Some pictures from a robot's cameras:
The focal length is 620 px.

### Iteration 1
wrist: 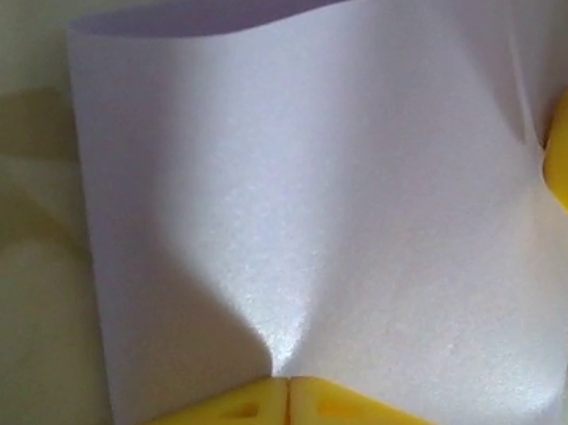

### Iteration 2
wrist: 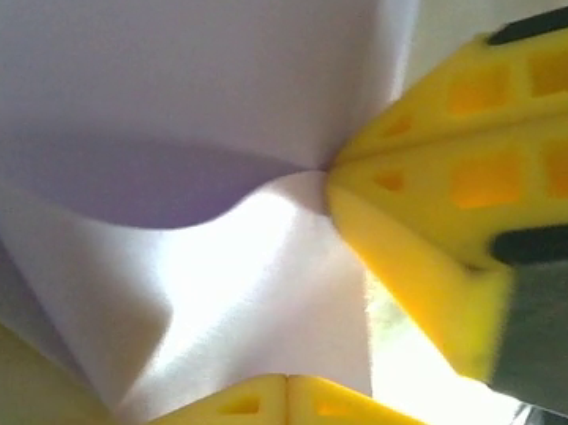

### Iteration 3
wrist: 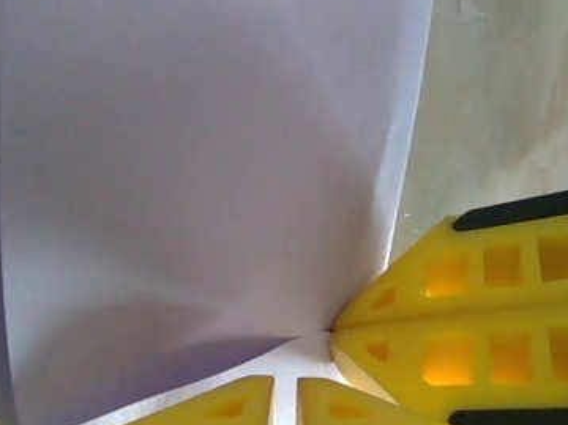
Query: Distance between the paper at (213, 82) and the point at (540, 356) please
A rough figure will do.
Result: 3 inches
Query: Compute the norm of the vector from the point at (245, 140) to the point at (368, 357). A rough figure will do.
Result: 2 inches
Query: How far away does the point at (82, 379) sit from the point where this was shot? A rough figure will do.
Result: 4 inches
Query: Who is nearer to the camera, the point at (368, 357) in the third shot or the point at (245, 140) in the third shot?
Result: The point at (245, 140) in the third shot
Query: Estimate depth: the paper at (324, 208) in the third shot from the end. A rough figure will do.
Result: 3 inches
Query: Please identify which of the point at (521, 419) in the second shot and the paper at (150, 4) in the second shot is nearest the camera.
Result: The paper at (150, 4) in the second shot
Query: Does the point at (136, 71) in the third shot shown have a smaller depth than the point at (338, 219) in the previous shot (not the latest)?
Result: Yes
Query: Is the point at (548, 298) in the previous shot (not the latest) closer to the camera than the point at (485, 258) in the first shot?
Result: Yes
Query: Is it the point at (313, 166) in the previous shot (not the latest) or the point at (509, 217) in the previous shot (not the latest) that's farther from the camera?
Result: The point at (313, 166) in the previous shot (not the latest)
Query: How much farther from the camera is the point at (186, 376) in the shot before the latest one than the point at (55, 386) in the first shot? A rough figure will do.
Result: 1 inch
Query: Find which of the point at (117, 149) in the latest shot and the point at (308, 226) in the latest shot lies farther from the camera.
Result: The point at (308, 226) in the latest shot
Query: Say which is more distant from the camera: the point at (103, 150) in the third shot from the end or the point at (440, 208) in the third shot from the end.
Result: The point at (440, 208) in the third shot from the end
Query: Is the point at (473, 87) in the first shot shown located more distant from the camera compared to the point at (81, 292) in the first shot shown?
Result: Yes
